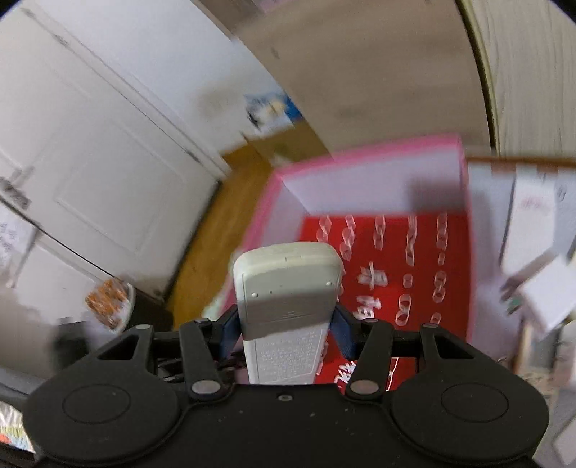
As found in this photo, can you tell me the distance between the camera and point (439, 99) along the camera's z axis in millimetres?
445

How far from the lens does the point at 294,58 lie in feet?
1.61

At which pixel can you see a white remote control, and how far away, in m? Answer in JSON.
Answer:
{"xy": [284, 288], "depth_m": 0.112}

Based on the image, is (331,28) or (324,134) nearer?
(331,28)

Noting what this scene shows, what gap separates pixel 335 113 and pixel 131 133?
1.05m

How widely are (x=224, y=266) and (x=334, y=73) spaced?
2.739 feet

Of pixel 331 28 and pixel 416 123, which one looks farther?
pixel 416 123

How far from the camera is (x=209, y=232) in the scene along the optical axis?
1.32 metres

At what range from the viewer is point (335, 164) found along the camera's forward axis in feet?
0.86

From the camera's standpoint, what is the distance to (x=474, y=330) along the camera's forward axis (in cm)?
19.4

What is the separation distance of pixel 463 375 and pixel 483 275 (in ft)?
0.71

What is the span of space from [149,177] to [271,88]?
73.3 centimetres

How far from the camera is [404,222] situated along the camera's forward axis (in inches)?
10.99

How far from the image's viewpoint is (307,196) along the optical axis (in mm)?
323

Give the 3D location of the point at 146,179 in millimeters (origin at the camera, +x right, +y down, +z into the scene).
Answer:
(-689, -357, 1186)

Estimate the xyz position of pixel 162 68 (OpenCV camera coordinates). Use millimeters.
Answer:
(-587, -871, 974)

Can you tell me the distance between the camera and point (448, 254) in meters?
0.23

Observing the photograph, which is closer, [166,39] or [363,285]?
[363,285]
